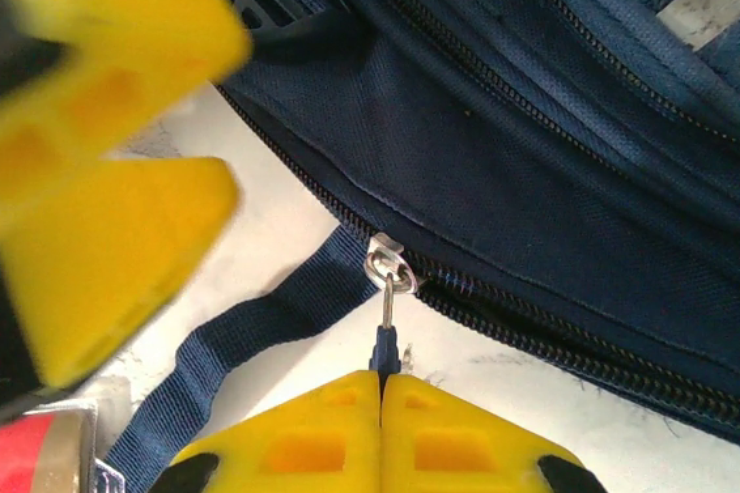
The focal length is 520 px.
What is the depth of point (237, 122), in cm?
18.9
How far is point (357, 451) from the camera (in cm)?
6.5
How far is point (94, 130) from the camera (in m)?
0.063
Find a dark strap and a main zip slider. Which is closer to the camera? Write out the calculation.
Dark strap: at (241, 338), depth: about 15.8 cm
Main zip slider: at (390, 259), depth: about 12.6 cm
Depths: 12.6 < 15.8
Closer: main zip slider
